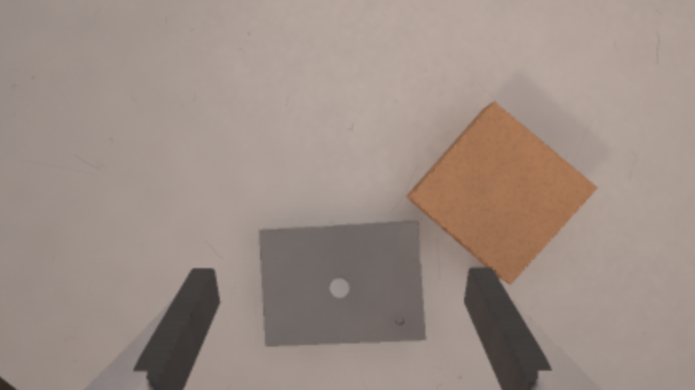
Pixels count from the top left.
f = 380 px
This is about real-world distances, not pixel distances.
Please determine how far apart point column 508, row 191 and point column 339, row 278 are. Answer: 4 inches.
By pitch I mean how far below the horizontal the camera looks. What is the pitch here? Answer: 88 deg.
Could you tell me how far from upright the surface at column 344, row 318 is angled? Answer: 90 deg.
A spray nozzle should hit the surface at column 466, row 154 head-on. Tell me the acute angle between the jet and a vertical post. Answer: 0 deg.
